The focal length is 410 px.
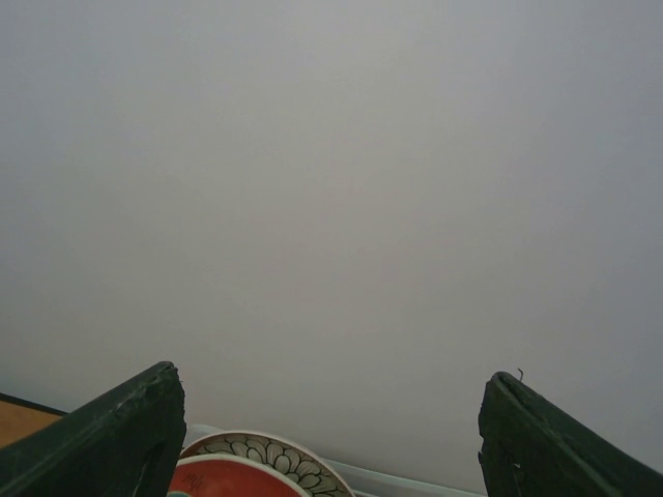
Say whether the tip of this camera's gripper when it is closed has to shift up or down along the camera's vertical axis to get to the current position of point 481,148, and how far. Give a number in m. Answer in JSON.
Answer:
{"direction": "up", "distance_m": 0.140}

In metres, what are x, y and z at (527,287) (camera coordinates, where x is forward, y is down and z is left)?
(0.462, 0.047, -0.226)

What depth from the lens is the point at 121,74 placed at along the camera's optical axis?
0.522 m

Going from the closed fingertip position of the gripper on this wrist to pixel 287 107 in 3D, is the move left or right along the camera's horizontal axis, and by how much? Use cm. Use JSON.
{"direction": "left", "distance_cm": 5.3}

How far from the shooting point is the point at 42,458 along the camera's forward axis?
0.054 meters

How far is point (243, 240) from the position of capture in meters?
0.531

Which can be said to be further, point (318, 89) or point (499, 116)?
point (318, 89)

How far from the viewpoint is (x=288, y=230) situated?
0.514 meters

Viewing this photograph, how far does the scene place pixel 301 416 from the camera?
567 millimetres

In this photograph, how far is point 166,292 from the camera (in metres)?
0.576

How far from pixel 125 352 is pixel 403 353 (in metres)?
0.420

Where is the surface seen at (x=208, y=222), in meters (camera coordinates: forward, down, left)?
(0.537, -0.032, 0.162)

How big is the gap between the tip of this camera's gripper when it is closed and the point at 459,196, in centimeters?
40.0

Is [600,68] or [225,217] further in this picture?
[225,217]

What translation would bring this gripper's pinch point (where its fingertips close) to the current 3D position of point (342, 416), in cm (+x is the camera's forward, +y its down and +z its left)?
(45.6, 20.0, -1.4)

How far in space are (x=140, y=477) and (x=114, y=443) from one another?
1.9 cm

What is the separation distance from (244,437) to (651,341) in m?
0.445

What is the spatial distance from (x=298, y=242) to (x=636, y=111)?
388mm

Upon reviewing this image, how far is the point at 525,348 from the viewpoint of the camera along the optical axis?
0.477 metres

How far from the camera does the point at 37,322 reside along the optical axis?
0.645 meters

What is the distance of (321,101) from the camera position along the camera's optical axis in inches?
18.56

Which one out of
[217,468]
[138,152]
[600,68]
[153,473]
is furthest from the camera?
[138,152]

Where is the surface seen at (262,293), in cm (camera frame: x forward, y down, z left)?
(54.1, 6.2, 9.1)

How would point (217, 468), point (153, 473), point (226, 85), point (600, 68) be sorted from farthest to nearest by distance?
point (226, 85) → point (600, 68) → point (217, 468) → point (153, 473)

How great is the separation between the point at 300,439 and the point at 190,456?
0.267 metres

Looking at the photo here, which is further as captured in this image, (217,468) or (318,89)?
(318,89)

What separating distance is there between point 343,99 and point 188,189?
0.768 ft
